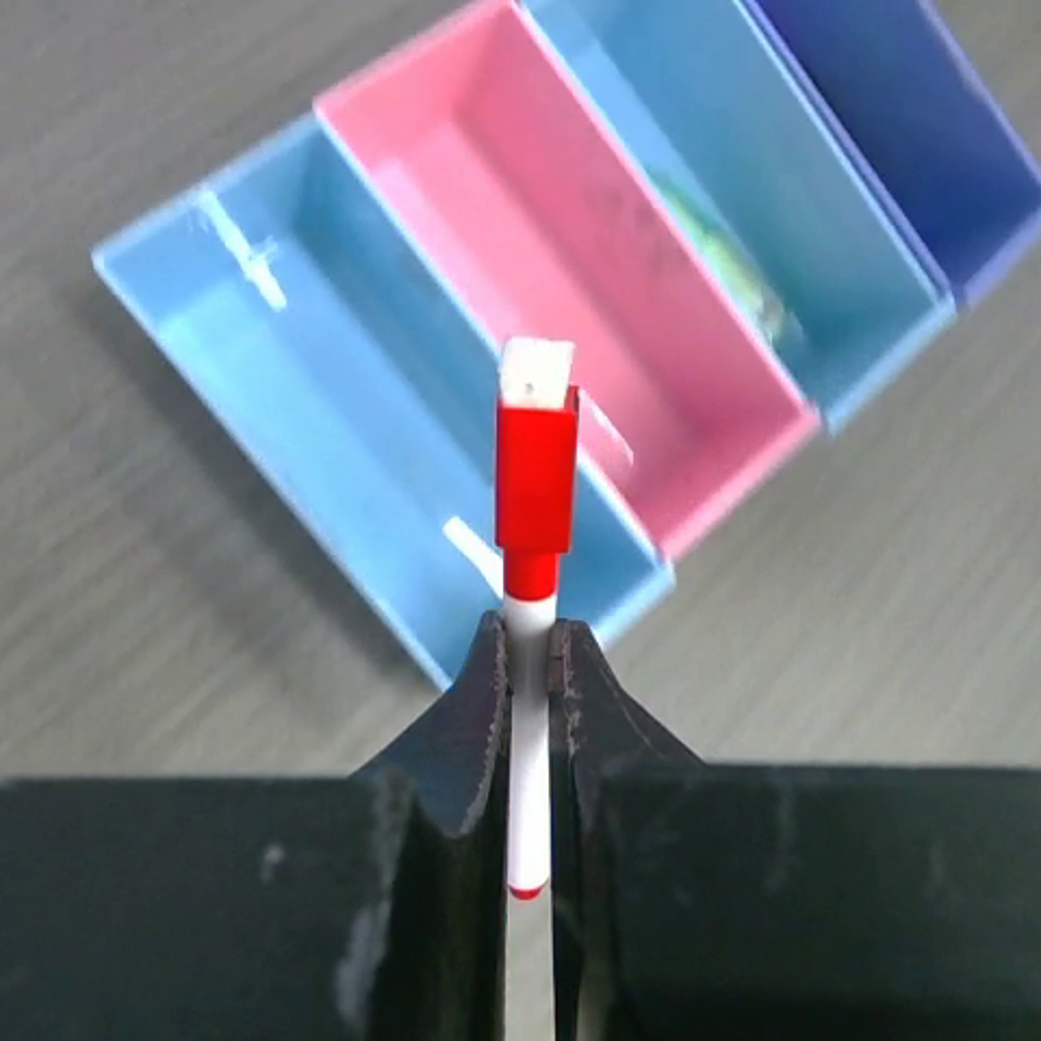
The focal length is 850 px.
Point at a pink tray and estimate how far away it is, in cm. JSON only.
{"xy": [471, 129], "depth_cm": 32.0}
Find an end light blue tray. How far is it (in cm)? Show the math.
Pixel: (278, 283)
Edges: (199, 185), (488, 539)
Span in pixels = √((488 − 199)² + (539 − 185)²) = 457 px
Real span ≈ 14.8 cm
Depth = focal length × real span / span in pixels = 850 × 14.8 / 457 = 27.5 cm
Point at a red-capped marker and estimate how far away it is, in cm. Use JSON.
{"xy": [538, 402], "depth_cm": 12.1}
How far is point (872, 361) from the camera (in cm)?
29.2
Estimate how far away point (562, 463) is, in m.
0.125
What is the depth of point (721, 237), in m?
0.348
